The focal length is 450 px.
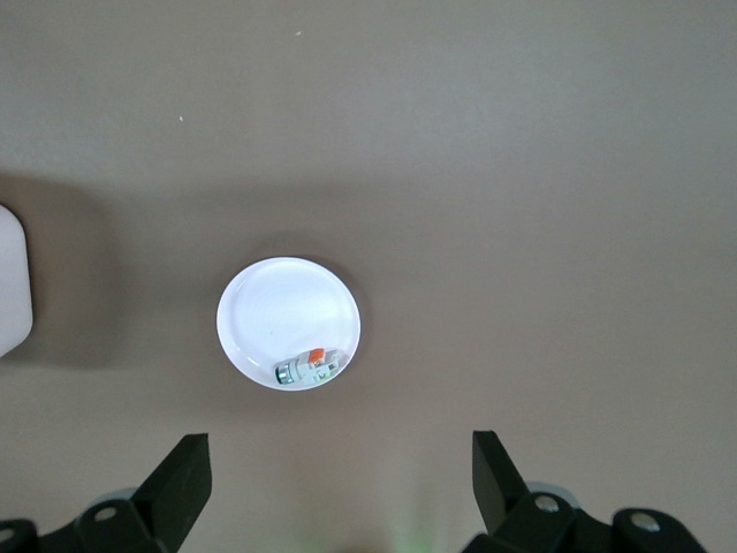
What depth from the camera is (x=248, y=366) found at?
595 millimetres

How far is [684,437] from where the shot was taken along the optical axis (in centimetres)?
63.6

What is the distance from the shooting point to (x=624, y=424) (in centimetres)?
63.0

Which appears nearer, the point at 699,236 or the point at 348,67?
the point at 348,67

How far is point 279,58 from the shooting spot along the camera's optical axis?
19.66 inches

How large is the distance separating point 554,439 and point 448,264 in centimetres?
30.9

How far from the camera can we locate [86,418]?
2.086ft

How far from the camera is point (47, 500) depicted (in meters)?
0.677

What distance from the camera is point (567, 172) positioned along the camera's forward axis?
1.745 feet

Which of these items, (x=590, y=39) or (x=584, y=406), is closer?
(x=590, y=39)

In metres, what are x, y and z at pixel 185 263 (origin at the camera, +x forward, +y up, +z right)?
(0.569, 0.019, -0.237)

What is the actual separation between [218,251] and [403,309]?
24.8 centimetres

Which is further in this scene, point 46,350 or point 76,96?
point 46,350

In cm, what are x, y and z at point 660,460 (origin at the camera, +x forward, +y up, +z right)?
(64.7, -26.7, 42.4)

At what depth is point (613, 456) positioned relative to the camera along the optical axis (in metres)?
0.645

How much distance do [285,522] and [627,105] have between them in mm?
740

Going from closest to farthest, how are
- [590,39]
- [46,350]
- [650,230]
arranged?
[590,39], [650,230], [46,350]

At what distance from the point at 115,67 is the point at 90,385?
1.380 ft

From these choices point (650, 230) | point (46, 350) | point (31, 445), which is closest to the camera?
point (650, 230)

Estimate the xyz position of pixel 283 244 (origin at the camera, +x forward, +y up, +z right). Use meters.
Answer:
(0.561, 0.042, -0.110)

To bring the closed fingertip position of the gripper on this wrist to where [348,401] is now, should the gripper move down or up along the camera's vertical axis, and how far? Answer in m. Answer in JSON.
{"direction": "down", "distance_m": 0.112}

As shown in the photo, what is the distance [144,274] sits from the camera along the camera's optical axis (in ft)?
1.882

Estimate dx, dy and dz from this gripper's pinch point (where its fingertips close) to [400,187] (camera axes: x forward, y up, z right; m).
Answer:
(0.375, 0.170, 0.046)

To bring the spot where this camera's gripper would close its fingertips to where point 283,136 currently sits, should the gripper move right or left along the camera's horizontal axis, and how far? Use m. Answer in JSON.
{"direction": "left", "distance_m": 0.092}

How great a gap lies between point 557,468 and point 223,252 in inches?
22.22

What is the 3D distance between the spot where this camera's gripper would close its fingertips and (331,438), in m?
0.508

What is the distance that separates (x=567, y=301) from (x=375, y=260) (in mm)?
255
